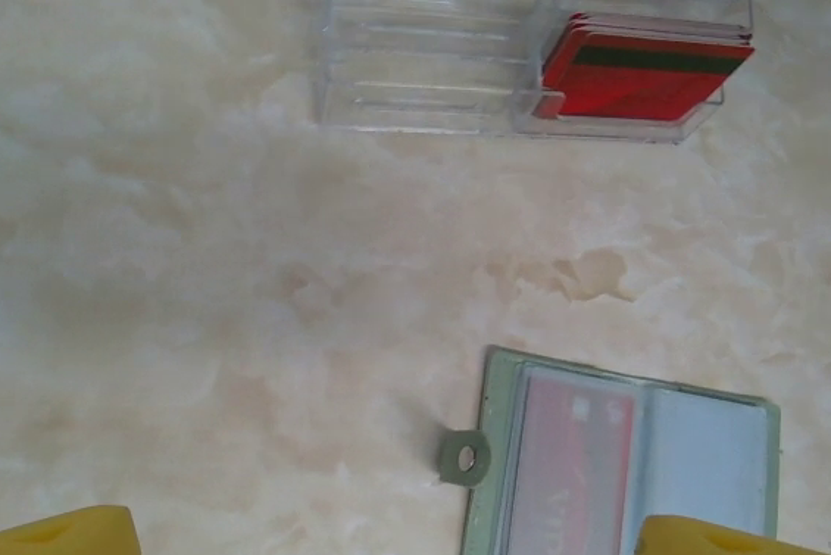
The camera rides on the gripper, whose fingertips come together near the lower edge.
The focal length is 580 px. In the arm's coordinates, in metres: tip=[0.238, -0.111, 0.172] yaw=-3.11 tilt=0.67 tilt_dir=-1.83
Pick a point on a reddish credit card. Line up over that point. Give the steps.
Reddish credit card: pixel (566, 508)
Where the gripper would land: (302, 474)
Error right in the picture: about 0.118 m
Error up in the picture: about -0.015 m
Picture right, in the arm's axes = (cos(yaw), sin(yaw)) = (cos(-3.11), sin(-3.11)) = (-1.000, -0.032)
Picture up, in the arm's axes = (-sin(yaw), cos(yaw)) = (0.032, -1.000)
Move = error right * picture right + error up * picture up = 0.118 * (-1.000, -0.032) + (-0.015) * (0.032, -1.000) = (-0.118, 0.011) m
Goal = tip + move = (0.238, -0.111) + (-0.118, 0.011) = (0.120, -0.100) m
Distance to move = sqrt((-0.118)^2 + 0.011^2) = 0.119 m
Already lined up (within 0.02 m)? 0.119 >= 0.02, so no
